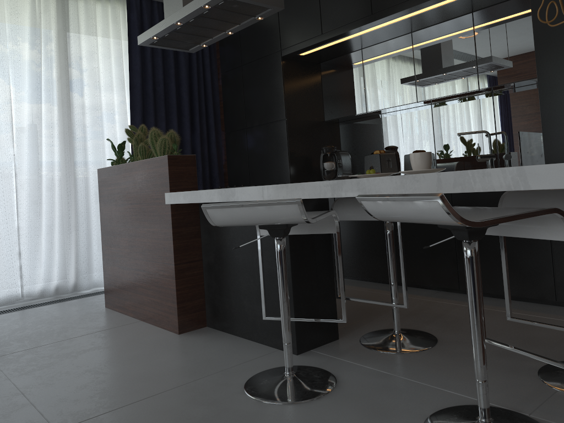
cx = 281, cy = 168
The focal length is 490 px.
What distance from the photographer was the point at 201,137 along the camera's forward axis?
4.79 meters

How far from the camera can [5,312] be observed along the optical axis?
3476 mm

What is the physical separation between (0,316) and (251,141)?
2411mm

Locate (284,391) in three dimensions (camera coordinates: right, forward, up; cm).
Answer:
(1, 175, -80)

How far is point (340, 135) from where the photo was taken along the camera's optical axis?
4.61 m

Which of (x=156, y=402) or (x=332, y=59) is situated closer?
(x=156, y=402)

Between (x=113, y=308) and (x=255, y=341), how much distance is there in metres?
1.33

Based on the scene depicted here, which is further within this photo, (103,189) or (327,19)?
(327,19)

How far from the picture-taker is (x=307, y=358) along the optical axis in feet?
6.93

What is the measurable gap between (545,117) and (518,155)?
825mm

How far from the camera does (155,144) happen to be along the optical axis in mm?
2788

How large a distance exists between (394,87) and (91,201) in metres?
2.69

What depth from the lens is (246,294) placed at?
243 cm

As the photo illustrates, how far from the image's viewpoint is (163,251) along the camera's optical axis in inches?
106

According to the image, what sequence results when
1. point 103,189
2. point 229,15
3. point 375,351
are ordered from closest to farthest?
point 375,351 < point 229,15 < point 103,189

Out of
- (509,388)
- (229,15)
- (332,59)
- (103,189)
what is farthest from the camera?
(332,59)

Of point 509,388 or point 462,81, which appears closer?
point 509,388

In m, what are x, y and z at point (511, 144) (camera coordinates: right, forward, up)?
(1.61, 3.41, 0.16)

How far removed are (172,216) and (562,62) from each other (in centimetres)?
221

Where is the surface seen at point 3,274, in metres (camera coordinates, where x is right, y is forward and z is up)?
(-2.08, 3.62, -0.79)

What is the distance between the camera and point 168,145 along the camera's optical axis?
9.05ft

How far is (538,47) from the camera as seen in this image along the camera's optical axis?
103 inches

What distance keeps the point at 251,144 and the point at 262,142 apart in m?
0.17
